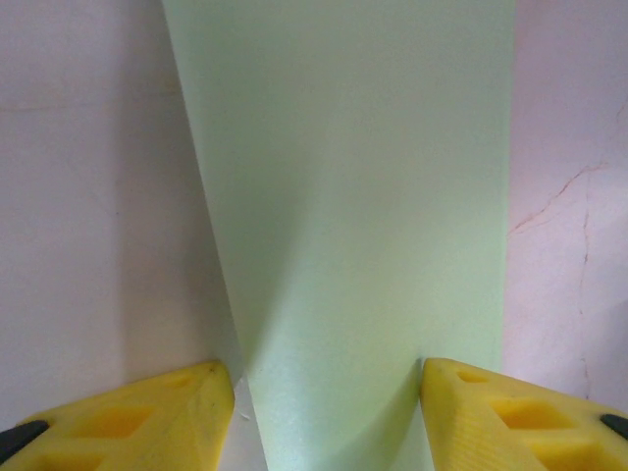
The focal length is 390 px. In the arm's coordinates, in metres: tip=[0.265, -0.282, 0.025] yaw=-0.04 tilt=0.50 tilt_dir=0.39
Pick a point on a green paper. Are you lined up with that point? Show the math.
Green paper: at (349, 118)
Where the gripper would land: (310, 366)
Offset right in the image ~ 0.010 m
Offset up in the image ~ 0.060 m
Image right, in the arm's axes = (cos(yaw), sin(yaw)) = (cos(-0.04), sin(-0.04)) = (0.999, -0.040)
Image up, in the arm's axes = (-sin(yaw), cos(yaw)) = (0.040, 0.999)
Move = offset right * image right + offset up * image up = 0.010 * (0.999, -0.040) + 0.060 * (0.040, 0.999) = (0.012, 0.060) m
New position = tip + move = (0.265, -0.282) + (0.012, 0.060) = (0.277, -0.222) m
Distance to move = sqrt(0.012**2 + 0.060**2) = 0.061 m
Lined up (within 0.02 m)? 0.061 >= 0.02, so no
